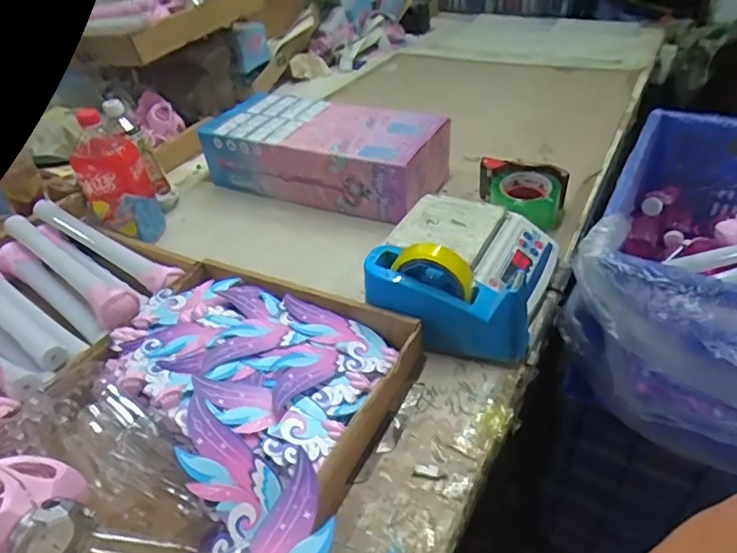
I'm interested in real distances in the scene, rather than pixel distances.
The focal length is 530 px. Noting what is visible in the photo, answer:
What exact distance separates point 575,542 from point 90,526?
35.26 inches

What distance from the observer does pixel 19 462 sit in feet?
1.436

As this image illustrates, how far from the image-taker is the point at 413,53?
158.0cm

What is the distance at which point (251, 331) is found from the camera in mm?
608

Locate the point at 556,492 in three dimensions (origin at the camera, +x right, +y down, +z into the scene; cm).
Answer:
(34.6, 39.8, 94.8)

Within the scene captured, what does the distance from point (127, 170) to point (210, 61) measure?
16.56 inches

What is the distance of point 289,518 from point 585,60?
1576 millimetres

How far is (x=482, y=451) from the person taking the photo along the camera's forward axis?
0.532 meters

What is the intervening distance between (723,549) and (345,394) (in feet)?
1.149

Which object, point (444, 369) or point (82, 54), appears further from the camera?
point (82, 54)

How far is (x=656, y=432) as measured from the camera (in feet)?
2.127

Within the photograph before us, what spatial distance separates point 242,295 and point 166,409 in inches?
7.77

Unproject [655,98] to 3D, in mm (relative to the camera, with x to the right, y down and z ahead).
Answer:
(932, -577, 1693)

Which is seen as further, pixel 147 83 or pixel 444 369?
pixel 147 83

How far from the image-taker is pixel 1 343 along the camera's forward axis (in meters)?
0.664

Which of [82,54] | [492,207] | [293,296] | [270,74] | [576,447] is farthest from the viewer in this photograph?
[270,74]

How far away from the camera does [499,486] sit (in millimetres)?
1002

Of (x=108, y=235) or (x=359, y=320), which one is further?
(x=108, y=235)

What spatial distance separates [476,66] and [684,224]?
84.8cm

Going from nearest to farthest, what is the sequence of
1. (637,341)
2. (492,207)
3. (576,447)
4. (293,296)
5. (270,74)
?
(637,341) < (293,296) < (492,207) < (576,447) < (270,74)

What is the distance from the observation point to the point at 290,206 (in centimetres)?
93.0

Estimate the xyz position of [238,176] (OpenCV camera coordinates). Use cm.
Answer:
(-23.8, -18.3, 97.9)

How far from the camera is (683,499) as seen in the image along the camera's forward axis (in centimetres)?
75.4
